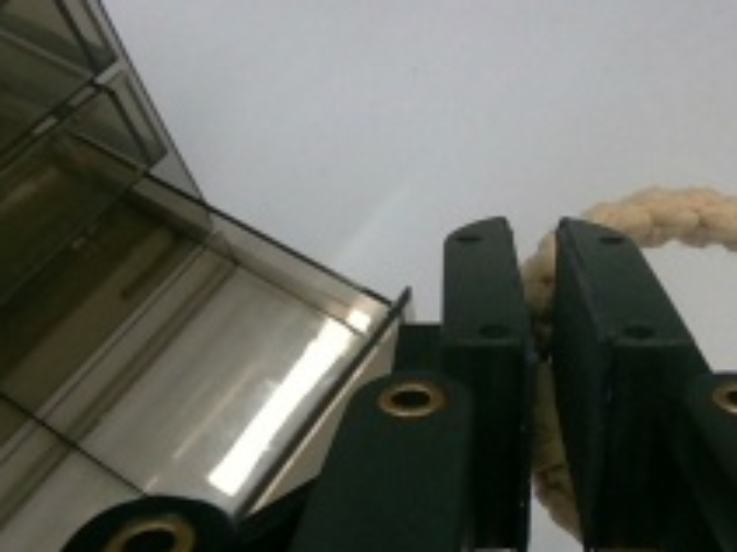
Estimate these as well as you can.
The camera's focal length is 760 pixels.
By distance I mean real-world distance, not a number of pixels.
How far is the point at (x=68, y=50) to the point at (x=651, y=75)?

19.8 centimeters.

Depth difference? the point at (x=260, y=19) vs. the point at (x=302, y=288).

9.6 centimeters.

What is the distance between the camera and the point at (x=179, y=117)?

30.4 centimeters.

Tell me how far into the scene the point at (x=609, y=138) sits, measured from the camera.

26.5 centimeters.

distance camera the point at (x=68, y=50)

19.6 centimeters.

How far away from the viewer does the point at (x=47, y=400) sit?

23.6 centimeters.

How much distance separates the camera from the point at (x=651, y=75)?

27.9 centimeters.

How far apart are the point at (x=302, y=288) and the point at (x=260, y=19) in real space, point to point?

14.8 centimeters.

